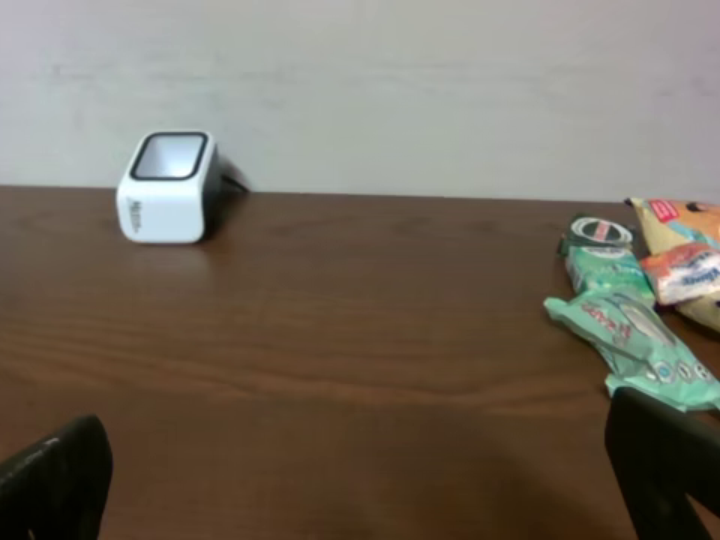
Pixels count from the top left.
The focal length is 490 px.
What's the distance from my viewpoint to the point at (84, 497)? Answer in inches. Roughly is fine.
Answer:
Approximately 3 inches.
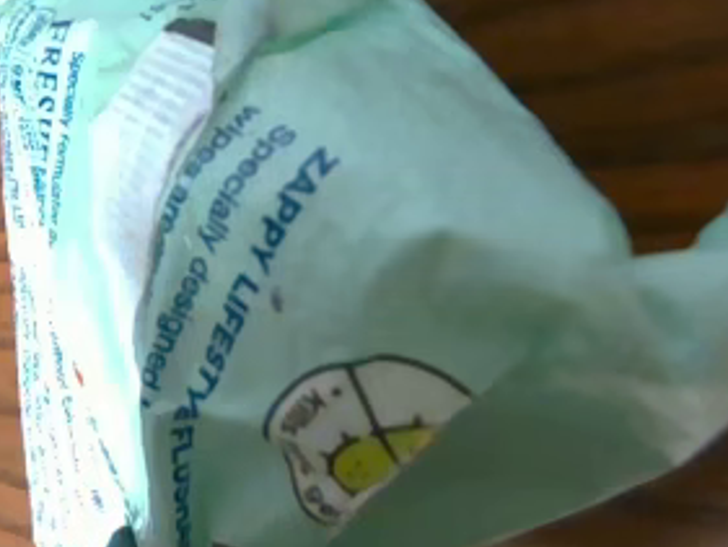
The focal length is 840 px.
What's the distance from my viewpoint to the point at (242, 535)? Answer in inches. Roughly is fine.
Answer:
Approximately 3 inches.
